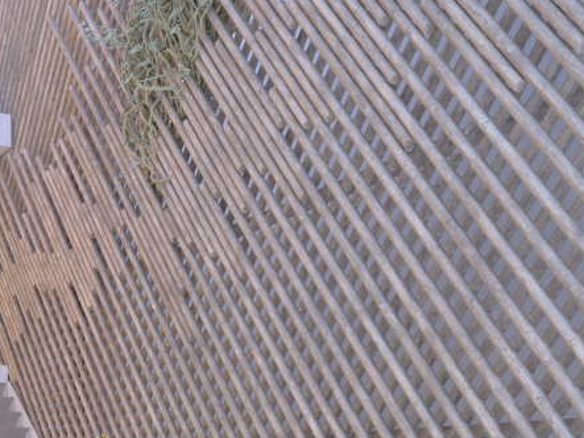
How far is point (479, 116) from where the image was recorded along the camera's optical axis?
3117mm

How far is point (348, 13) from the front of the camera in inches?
146

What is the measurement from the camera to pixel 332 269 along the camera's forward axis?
11.7ft

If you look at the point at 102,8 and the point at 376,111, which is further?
the point at 102,8

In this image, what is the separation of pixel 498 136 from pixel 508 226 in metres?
0.21

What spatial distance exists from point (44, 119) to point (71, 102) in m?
0.34

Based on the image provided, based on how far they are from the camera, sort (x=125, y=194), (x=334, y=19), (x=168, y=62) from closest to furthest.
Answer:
(x=334, y=19) < (x=168, y=62) < (x=125, y=194)

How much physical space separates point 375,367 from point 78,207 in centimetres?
249

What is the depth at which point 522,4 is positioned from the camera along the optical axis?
3.06m

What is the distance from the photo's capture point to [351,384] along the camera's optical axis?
134 inches

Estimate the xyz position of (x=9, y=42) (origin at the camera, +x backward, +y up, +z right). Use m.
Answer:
(-6.68, 0.90, -1.56)

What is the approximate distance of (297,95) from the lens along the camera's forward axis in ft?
12.7

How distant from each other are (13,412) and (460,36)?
3.50 metres

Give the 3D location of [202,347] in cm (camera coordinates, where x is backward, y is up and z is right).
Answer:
(-424, -45, -33)

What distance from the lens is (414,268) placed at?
3.23 meters

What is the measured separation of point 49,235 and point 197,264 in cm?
162

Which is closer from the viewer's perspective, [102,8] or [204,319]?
[204,319]

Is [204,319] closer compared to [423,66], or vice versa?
[423,66]

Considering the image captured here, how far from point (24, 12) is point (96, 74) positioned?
114cm

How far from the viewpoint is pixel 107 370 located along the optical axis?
513cm

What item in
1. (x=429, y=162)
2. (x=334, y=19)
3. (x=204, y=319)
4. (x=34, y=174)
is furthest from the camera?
(x=34, y=174)

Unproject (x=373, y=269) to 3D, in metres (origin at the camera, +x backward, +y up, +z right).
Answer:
(-3.50, -0.15, 0.25)

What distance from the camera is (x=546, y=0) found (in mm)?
2996
